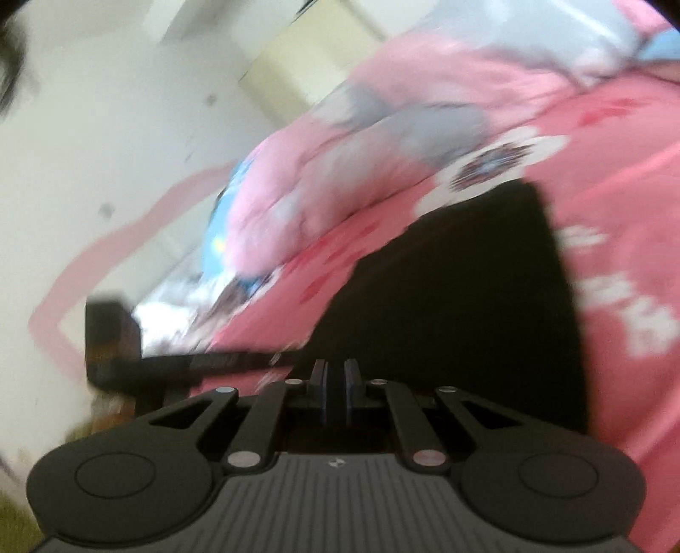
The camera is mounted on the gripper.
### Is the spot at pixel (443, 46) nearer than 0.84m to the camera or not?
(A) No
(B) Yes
B

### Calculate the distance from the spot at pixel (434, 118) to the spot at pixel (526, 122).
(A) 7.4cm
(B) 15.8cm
B

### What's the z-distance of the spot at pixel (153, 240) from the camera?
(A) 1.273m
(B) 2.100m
A

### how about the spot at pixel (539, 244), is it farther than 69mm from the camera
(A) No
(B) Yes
B

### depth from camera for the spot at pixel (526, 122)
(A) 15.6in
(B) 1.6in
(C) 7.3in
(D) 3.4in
A

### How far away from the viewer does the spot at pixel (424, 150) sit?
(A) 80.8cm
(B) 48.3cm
B

